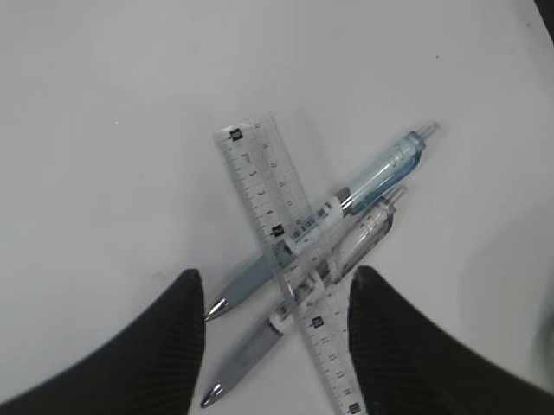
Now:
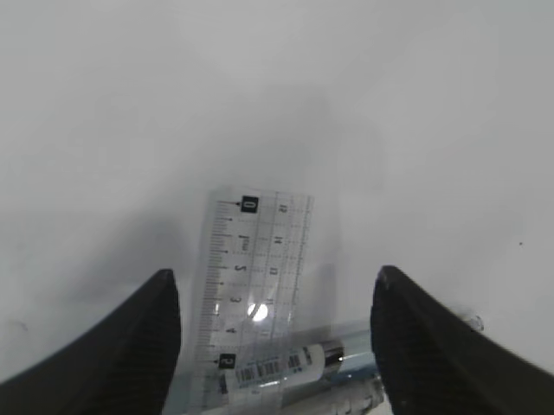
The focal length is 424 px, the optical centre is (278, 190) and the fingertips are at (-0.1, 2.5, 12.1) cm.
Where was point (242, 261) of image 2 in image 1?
[252, 169]
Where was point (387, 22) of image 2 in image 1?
out of view
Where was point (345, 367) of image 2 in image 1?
[356, 199]
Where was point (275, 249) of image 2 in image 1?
[267, 151]
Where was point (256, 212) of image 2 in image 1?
[242, 136]
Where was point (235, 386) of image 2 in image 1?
[293, 243]
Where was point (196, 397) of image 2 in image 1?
[271, 260]
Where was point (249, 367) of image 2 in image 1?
[297, 230]
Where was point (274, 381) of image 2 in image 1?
[314, 229]
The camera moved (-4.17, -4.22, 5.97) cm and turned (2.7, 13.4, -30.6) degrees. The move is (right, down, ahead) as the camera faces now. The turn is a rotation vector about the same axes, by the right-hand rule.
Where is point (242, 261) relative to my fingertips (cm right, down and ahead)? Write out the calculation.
Same point in image 1: (252, 169)
Lens distortion: small
With the camera's turn undone = (252, 169) rotated by (-2.7, -13.4, 30.6) degrees = (164, 150)
Disparity in y = 150 - 261 = -111 px
Pixels from centre = 150 - 190 = -40 px
Depth = (focal length · move down - pixels from centre · move ahead) / disparity = (424 · (-4.22) - (-40) · 5.97) / (-111) = (-1789.28 - (-238.8)) / (-111) = -1550.48 / (-111) = 14.0 cm
Right of the camera = (x - centre x) · depth / focal length = (242 - 278) · 14.0 / 424 = -1.2 cm
Down from the camera = (y - centre y) · depth / focal length = (261 - 190) · 14.0 / 424 = 2.3 cm
From the fingertips = (right, down, depth) - fingertips = (-1.2, 2.3, 14.0) - (-0.1, 2.5, 12.1) = (-1.1, -0.2, 1.9) cm
Would the fingertips close on that exact spot? no
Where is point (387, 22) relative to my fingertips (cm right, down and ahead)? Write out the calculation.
Same point in image 1: out of view, so can't triangulate
Depth ≈ 14.3 cm
Right of the camera = (x - centre x) · depth / focal length = (387 - 278) · 14.3 / 424 = 3.7 cm
Down from the camera = (y - centre y) · depth / focal length = (22 - 190) · 14.3 / 424 = -5.7 cm
From the fingertips = (right, down, depth) - fingertips = (3.7, -5.7, 14.3) - (-0.1, 2.5, 12.1) = (3.8, -8.2, 2.2) cm
Would the fingertips close on that exact spot? no
